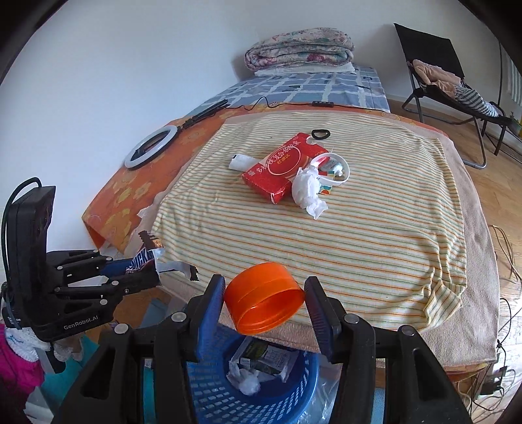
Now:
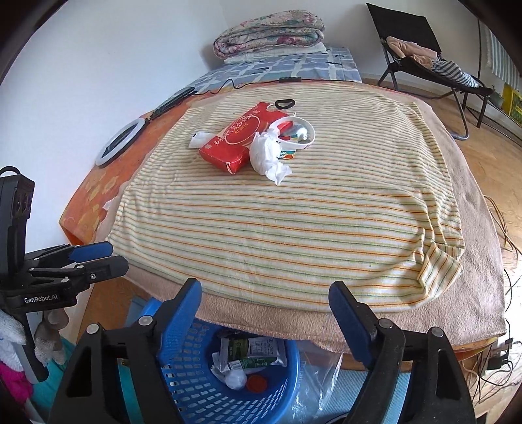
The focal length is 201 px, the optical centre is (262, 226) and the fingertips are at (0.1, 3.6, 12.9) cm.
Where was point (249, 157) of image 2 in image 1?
[291, 190]
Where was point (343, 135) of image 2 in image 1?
[373, 174]
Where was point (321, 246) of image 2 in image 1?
[349, 277]
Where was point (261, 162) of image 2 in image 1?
[303, 197]
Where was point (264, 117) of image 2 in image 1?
[304, 150]
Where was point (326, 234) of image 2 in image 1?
[354, 268]
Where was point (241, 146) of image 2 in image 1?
[284, 178]
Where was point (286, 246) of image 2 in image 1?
[321, 275]
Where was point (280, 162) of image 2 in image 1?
[319, 198]
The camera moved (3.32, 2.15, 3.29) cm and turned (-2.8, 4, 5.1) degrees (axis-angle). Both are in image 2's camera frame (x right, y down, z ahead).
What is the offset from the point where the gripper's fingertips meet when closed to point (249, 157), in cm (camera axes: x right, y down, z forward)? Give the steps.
Match in image 1: (291, 190)
Lens distortion: small
With the camera's turn undone = (291, 190) rotated by (2.8, -4, -5.1) degrees = (273, 178)
Disparity in x = 273 - 249 = 24 px
Pixels from centre = 273 - 262 = 11 px
Depth = (focal length · move right - pixels from centre · move ahead) / disparity = (201 · 3.32 - 11 · 3.29) / 24 = (667.32 - 36.19) / 24 = 631.13 / 24 = 26.3 cm
Right of the camera ≈ -1.7 cm
Down from the camera ≈ -9.5 cm
Offset = (right, down, depth) - fingertips = (-1.7, -9.5, 26.3) - (0.1, 3.6, 12.9) = (-1.8, -13.1, 13.4) cm
Between the fingers? no
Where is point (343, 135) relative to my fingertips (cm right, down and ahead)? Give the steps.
Match in image 1: (373, 174)
Lens distortion: too large to triangulate
Depth ≈ 26.7 cm
Right of the camera ≈ 12.4 cm
Down from the camera ≈ -13.9 cm
Offset = (right, down, depth) - fingertips = (12.4, -13.9, 26.7) - (0.1, 3.6, 12.9) = (12.3, -17.5, 13.8) cm
Between the fingers? no
